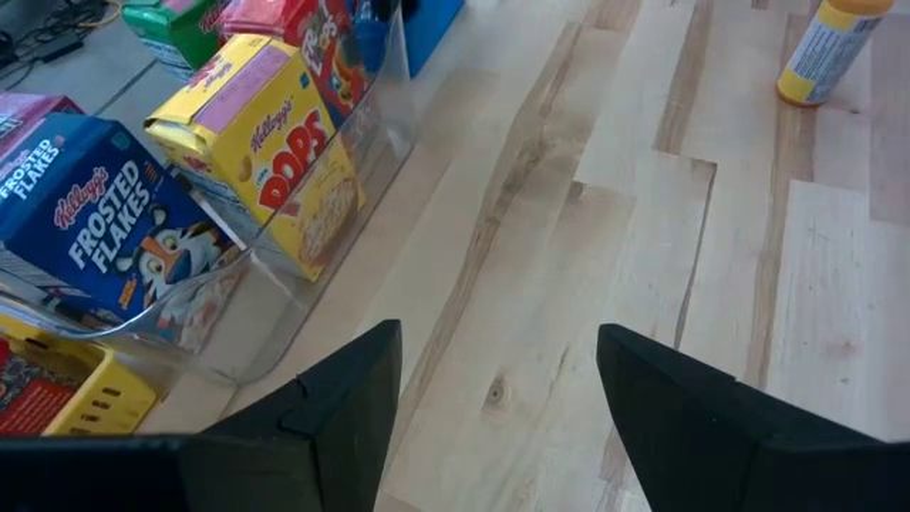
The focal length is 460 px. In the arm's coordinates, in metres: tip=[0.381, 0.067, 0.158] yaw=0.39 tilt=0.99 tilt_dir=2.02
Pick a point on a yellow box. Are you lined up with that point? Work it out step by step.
Yellow box: at (242, 128)
Spot straight below the gripper: (507, 474)
Offset right in the picture ≈ -0.111 m
Offset up in the picture ≈ 0.122 m
Picture right, in the arm's axes = (cos(yaw), sin(yaw)) = (cos(0.39), sin(0.39)) = (0.925, 0.380)
Picture up, in the arm's axes = (-sin(yaw), cos(yaw)) = (-0.380, 0.925)
Move = offset right * picture right + offset up * picture up = -0.111 * (0.925, 0.380) + 0.122 * (-0.380, 0.925) = (-0.149, 0.071) m
Target = tip + move = (0.381, 0.067) + (-0.149, 0.071) = (0.232, 0.138) m
Length of the move = sqrt((-0.149)^2 + 0.071^2) = 0.165 m
Lined up (within 0.02 m)? 0.165 >= 0.02, so no
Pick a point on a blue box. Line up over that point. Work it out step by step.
Blue box: at (108, 235)
Spot straight below the gripper: (507, 474)
Offset right in the picture ≈ -0.179 m
Offset up in the picture ≈ 0.087 m
Picture right, in the arm's axes = (cos(yaw), sin(yaw)) = (cos(0.39), sin(0.39)) = (0.925, 0.380)
Picture up, in the arm's axes = (-sin(yaw), cos(yaw)) = (-0.380, 0.925)
Move = offset right * picture right + offset up * picture up = -0.179 * (0.925, 0.380) + 0.087 * (-0.380, 0.925) = (-0.199, 0.012) m
Target = tip + move = (0.381, 0.067) + (-0.199, 0.012) = (0.182, 0.079) m
Length of the move = sqrt((-0.199)^2 + 0.012^2) = 0.199 m
Lined up already (within 0.02 m)? 0.199 >= 0.02, so no
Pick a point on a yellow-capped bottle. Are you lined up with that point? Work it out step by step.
Yellow-capped bottle: at (835, 50)
Spot straight below the gripper: (507, 474)
Offset right in the picture ≈ 0.221 m
Offset up in the picture ≈ 0.227 m
Picture right, in the arm's axes = (cos(yaw), sin(yaw)) = (cos(0.39), sin(0.39)) = (0.925, 0.380)
Picture up, in the arm's axes = (-sin(yaw), cos(yaw)) = (-0.380, 0.925)
Move = offset right * picture right + offset up * picture up = 0.221 * (0.925, 0.380) + 0.227 * (-0.380, 0.925) = (0.118, 0.294) m
Target = tip + move = (0.381, 0.067) + (0.118, 0.294) = (0.499, 0.361) m
Length of the move = sqrt(0.118^2 + 0.294^2) = 0.317 m
Lined up (within 0.02 m)? 0.317 >= 0.02, so no
